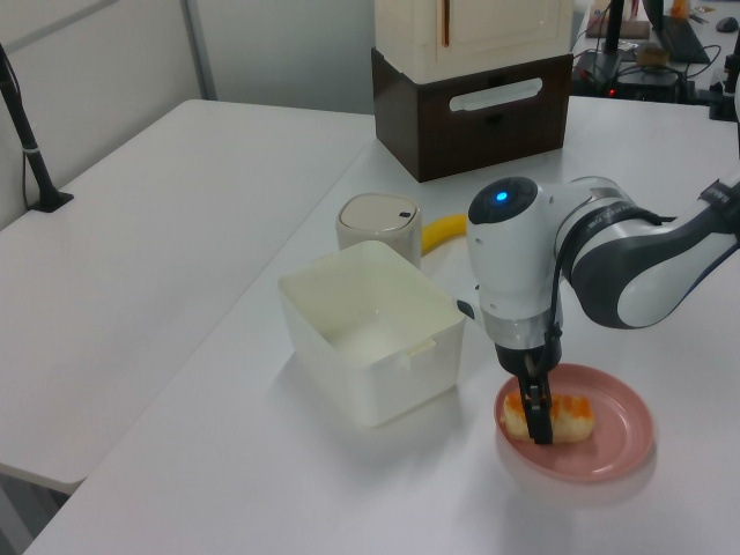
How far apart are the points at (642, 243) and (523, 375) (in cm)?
23.6
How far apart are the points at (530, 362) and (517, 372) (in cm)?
2.5
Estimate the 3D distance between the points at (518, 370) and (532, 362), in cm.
2.1
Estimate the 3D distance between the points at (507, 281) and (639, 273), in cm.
13.1
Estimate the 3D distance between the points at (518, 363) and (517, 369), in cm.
1.2
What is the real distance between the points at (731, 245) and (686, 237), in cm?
4.9
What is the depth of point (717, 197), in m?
0.62
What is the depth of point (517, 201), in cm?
67.1
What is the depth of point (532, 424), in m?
0.81
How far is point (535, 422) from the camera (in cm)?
80.9
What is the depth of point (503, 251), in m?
0.68
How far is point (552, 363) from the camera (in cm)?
80.0
